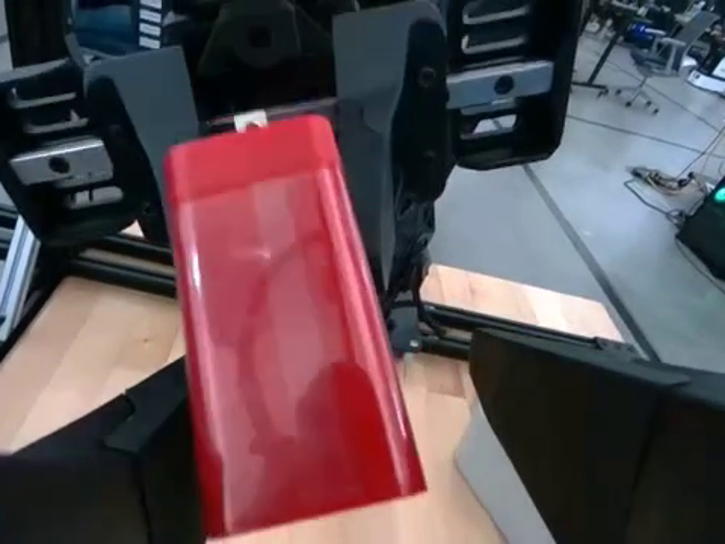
| measured fingertip distance to the red rectangular plastic block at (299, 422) | 4.2 cm. |
